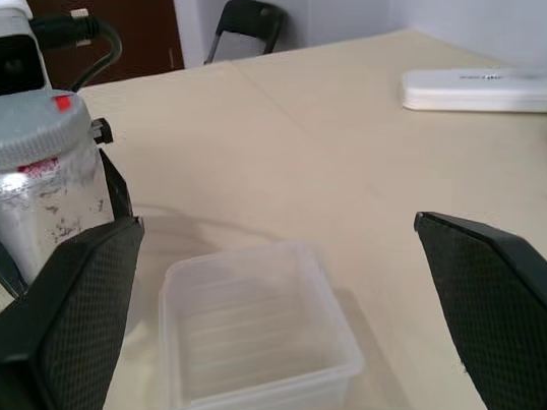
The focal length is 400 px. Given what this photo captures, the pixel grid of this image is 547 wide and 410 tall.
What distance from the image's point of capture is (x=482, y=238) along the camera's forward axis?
3.05 inches

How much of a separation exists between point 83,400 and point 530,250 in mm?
81

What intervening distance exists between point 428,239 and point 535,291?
0.034 m

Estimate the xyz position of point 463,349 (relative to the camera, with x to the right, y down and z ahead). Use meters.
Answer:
(0.038, 0.029, 0.083)

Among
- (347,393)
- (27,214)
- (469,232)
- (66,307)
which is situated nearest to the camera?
(66,307)

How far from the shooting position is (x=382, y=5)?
2.714 feet

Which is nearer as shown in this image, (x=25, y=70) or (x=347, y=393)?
(x=25, y=70)

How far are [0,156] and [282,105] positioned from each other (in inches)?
17.50

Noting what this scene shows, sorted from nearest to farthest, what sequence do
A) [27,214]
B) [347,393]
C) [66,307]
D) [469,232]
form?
[66,307], [469,232], [27,214], [347,393]

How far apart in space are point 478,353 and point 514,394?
0.010 m

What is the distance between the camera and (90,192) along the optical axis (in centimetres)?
15.1

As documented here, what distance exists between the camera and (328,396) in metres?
0.219

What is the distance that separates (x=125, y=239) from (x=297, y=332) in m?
0.192

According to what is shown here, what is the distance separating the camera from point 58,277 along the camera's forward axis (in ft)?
0.210

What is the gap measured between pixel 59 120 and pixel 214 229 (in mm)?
215

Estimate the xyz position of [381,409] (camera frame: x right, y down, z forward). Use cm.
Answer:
(5.8, 10.9, 21.8)

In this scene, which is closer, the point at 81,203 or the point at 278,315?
the point at 81,203

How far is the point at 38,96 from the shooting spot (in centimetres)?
15.2

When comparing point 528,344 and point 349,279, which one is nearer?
point 528,344

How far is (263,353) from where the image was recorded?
9.71 inches

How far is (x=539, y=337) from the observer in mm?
63

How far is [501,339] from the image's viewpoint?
71mm

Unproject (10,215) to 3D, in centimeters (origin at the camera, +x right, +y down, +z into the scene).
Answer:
(-9.1, 0.4, 13.3)
